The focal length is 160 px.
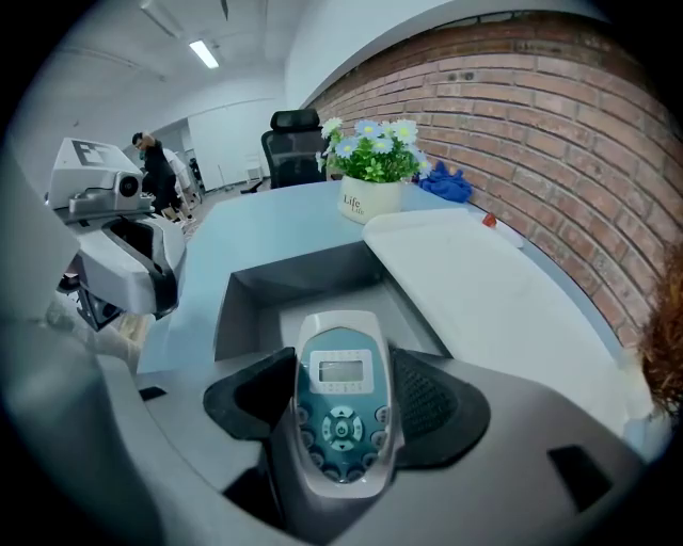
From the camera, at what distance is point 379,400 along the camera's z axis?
68 millimetres

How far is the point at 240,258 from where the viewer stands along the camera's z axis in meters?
0.223

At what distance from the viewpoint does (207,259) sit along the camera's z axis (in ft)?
0.731

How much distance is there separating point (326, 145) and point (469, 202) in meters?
1.046

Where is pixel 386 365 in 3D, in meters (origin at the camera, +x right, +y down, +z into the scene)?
(0.024, 0.051, 0.081)

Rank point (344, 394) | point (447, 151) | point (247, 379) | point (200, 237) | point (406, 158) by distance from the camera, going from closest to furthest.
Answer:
point (247, 379)
point (344, 394)
point (406, 158)
point (200, 237)
point (447, 151)

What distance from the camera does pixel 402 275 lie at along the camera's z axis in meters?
0.098

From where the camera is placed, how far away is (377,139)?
0.185 m

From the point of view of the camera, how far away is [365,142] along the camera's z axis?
190 millimetres

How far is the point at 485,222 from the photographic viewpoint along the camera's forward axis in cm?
31.1

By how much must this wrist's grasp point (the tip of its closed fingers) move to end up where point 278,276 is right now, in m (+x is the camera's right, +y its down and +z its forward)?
(-0.050, -0.049, 0.029)

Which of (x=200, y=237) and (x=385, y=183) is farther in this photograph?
(x=200, y=237)

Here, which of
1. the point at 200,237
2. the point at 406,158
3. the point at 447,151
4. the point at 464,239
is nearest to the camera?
the point at 464,239

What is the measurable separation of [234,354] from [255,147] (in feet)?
15.289

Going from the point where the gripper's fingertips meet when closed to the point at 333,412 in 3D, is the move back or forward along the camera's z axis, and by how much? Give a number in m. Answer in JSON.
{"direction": "back", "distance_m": 0.043}

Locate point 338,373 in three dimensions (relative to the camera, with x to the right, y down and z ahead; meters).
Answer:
(-0.002, 0.054, 0.078)

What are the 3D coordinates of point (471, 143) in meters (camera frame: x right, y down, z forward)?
(0.418, -0.424, 0.359)

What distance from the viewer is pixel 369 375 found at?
0.076 meters

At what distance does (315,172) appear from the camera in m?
1.118

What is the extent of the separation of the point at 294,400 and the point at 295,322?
0.078 metres

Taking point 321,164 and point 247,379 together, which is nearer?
point 247,379

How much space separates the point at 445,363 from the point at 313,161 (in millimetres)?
1362

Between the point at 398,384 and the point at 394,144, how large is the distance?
27.2 centimetres

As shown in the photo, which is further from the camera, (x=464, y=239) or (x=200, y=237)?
(x=200, y=237)

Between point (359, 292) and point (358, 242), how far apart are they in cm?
5.4

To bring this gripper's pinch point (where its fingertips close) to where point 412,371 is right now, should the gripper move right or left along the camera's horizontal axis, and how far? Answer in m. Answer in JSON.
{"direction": "right", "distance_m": 0.039}

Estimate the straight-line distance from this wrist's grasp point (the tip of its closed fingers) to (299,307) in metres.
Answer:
0.061
